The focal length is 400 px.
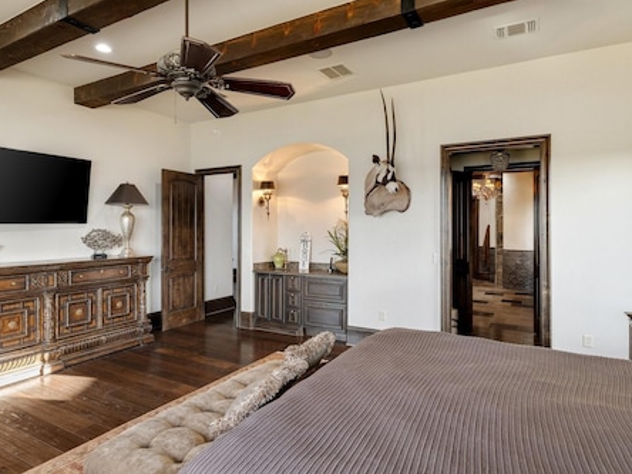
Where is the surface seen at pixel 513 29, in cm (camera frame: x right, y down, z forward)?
(162, -172, 333)

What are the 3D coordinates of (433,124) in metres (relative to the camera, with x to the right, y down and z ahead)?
(1.29, -1.25, 4.46)

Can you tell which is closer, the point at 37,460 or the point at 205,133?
the point at 37,460

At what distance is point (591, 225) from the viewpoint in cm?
381

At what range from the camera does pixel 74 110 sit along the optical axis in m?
4.66

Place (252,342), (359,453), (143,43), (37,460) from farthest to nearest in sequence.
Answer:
(252,342), (143,43), (37,460), (359,453)

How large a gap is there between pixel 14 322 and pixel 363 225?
12.3ft

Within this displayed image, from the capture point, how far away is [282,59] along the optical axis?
348cm

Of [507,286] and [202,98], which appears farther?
[507,286]

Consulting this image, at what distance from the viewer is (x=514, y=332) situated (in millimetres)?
5508

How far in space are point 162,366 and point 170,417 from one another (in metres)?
2.28

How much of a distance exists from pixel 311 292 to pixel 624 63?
3992 millimetres

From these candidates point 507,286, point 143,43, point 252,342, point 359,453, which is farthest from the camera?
point 507,286

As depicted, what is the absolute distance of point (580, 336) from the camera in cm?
388

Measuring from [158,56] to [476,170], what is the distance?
3.78 metres

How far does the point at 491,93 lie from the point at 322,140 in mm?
2011

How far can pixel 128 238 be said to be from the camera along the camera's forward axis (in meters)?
5.12

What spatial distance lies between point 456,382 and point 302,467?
3.01 ft

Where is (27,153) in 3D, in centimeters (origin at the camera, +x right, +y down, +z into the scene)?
(-301, -88, 410)

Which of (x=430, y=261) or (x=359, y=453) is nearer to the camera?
(x=359, y=453)

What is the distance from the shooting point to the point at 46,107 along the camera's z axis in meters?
4.39

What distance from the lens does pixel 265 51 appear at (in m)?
3.38

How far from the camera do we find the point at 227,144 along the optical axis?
586 centimetres
